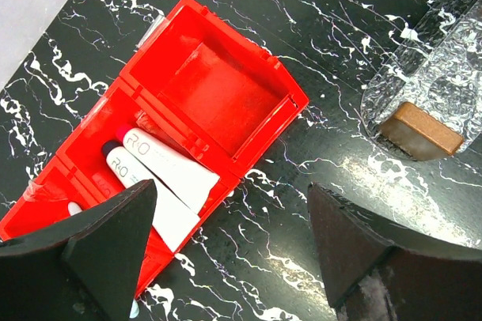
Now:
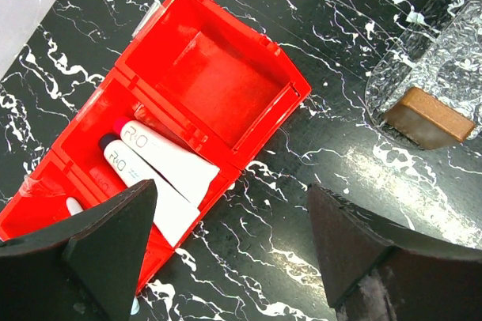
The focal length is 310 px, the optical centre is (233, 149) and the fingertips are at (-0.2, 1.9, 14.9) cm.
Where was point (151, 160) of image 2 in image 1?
[152, 167]
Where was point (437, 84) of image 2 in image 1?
[428, 99]
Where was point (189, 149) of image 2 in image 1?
[190, 156]
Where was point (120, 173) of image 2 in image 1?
[122, 179]
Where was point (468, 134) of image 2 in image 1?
[457, 147]
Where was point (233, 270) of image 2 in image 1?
[231, 275]
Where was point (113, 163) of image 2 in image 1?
[115, 169]
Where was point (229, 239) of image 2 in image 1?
[227, 245]
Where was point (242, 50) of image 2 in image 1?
[243, 62]
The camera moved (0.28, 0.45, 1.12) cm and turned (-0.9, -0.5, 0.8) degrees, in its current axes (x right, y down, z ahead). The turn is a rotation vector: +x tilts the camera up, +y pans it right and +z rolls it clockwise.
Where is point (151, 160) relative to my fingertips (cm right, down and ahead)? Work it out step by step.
Same point in image 1: (152, 167)
Lens distortion: small
Corrected for the turn = (152, 167) rotated by (0.9, 0.5, -0.8) degrees = (155, 163)
Disparity in x = 155 - 151 = 4 px, too small to triangulate
Depth ~ 36.1 cm
Right of the camera ~ -9.7 cm
Down from the camera ~ 1.3 cm
From the fingertips = (right, down, depth) - fingertips = (-9.7, 1.3, 36.1) - (-0.2, 1.9, 14.9) = (-9.5, -0.6, 21.2) cm
If I closed now, would that point be between the fingertips? no
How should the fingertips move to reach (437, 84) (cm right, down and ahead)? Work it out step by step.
Same point in image 1: (428, 99)
Lens distortion: small
Corrected for the turn = (428, 99) rotated by (0.9, 0.5, -0.8) degrees = (432, 91)
Disparity in y = 91 - 84 = 7 px, too small to triangulate
Depth ~ 26.8 cm
Right of the camera ~ 17.9 cm
Down from the camera ~ -5.7 cm
From the fingertips = (right, down, depth) - fingertips = (17.9, -5.7, 26.8) - (-0.2, 1.9, 14.9) = (18.1, -7.6, 11.9) cm
If I closed now, would that point be between the fingertips? no
